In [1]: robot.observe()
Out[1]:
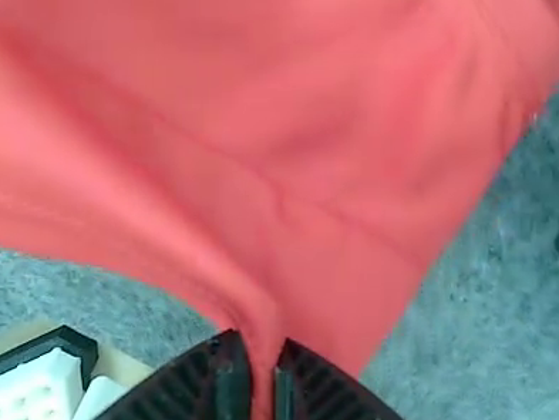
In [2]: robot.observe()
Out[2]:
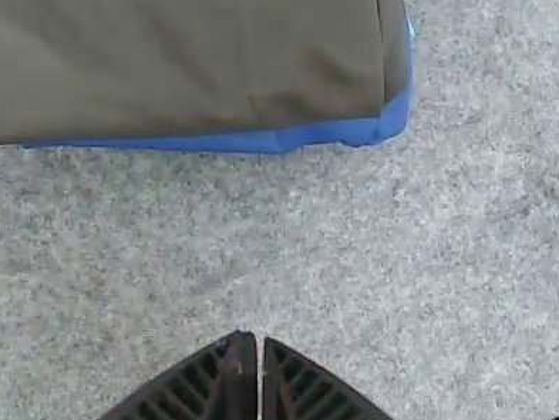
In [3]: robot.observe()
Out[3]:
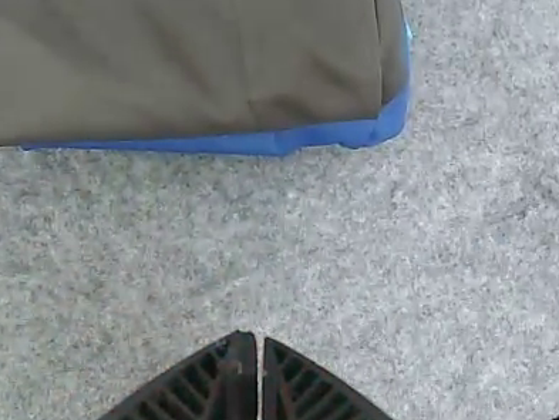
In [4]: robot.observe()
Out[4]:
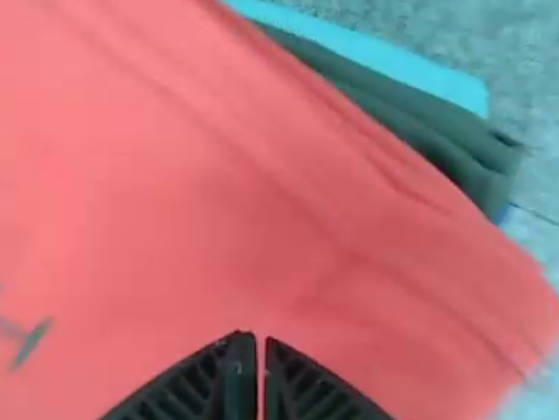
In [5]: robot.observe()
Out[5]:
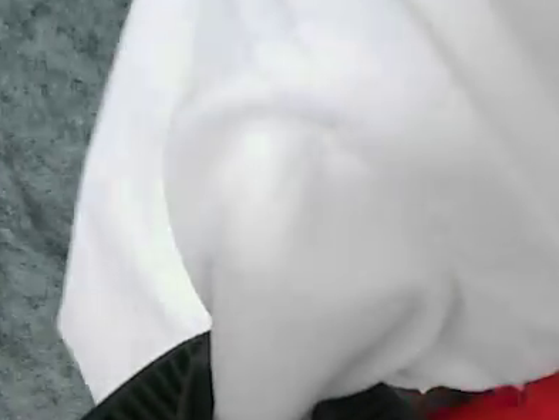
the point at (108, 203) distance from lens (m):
0.20
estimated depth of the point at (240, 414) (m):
0.12
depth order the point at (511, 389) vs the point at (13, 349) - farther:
point at (13, 349)
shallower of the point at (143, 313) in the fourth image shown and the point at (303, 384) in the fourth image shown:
point at (303, 384) in the fourth image shown
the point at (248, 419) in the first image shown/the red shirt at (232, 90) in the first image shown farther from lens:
red shirt at (232, 90) in the first image shown
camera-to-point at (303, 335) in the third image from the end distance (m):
0.28
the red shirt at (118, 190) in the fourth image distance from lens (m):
0.13
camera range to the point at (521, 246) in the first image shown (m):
0.21
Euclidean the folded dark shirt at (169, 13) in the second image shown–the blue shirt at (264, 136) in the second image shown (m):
0.05
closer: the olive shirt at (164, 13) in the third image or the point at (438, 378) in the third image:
olive shirt at (164, 13) in the third image
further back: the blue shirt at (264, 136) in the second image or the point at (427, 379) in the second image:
point at (427, 379) in the second image
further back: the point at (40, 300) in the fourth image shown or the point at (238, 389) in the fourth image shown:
point at (40, 300) in the fourth image shown
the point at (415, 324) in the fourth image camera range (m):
0.13
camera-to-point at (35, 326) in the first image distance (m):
0.23
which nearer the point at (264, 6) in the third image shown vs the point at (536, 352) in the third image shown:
point at (264, 6) in the third image shown
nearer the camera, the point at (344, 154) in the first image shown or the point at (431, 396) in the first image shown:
point at (344, 154) in the first image shown
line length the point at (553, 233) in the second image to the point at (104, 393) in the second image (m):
0.22
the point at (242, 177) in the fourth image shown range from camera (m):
0.12
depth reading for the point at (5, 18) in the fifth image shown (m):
0.20
